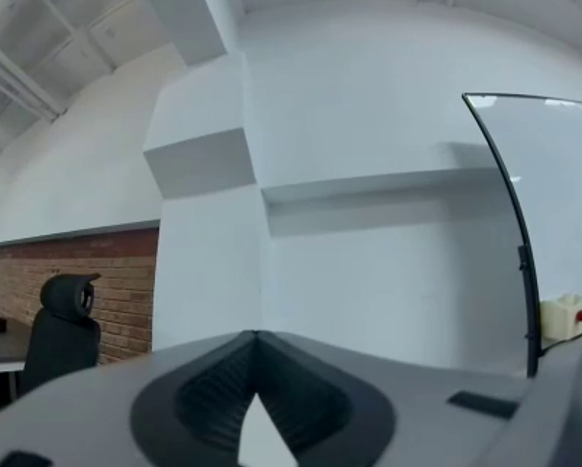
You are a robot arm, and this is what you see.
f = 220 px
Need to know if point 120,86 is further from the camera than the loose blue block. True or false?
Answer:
I can't answer that: there isn't a loose blue block in the photo.
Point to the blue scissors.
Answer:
I can't see the blue scissors here.
